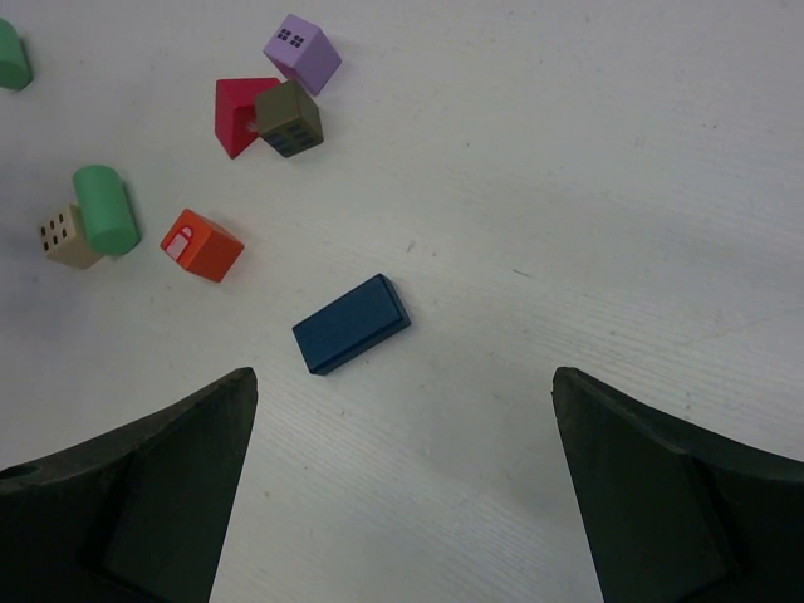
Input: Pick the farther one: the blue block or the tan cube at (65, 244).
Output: tan cube
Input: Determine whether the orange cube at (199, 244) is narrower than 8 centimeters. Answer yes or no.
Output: yes
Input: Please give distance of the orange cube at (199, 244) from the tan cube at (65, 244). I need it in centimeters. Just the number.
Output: 11.5
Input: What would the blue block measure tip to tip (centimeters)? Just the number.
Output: 6.0
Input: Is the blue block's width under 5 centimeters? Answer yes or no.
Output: yes
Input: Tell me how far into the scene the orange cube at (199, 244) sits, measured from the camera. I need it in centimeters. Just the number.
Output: 28.5
